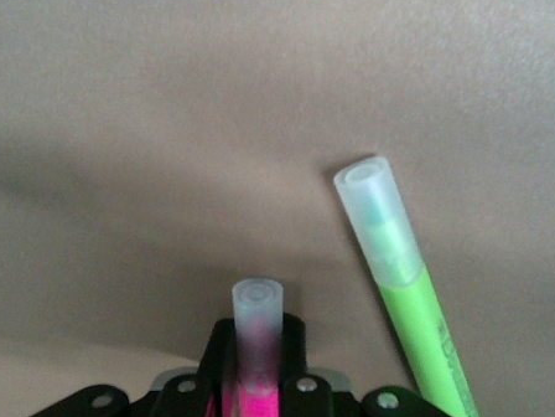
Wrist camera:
**how about the pink marker near x=257, y=381, is it farther than 9 cm from the camera
(yes/no)**
Yes

**How much is the distance from the pink marker near x=257, y=381 to the green pen near x=416, y=302? A rough figure will do.**
Roughly 5 cm

**What depth does the camera see the green pen near x=416, y=302 at? A rough figure will do.**
Roughly 14 cm

